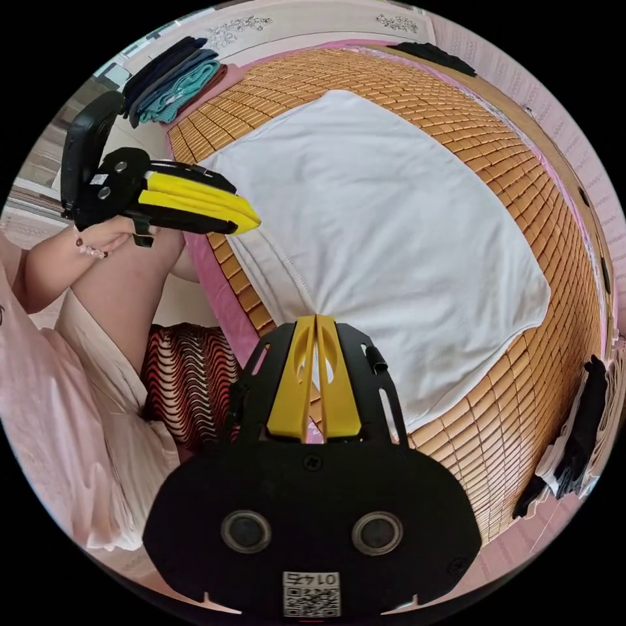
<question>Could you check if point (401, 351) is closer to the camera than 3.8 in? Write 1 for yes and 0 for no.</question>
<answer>0</answer>
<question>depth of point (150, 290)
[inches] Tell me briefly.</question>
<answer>Point (150, 290) has a depth from the camera of 10.1 in.</answer>
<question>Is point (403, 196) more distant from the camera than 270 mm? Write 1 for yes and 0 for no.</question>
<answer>0</answer>
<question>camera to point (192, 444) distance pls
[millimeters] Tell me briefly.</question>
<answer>The z-distance from the camera to point (192, 444) is 245 mm.</answer>
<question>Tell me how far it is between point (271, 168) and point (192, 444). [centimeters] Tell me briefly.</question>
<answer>Measured point to point, point (271, 168) and point (192, 444) are 46.7 cm apart.</answer>
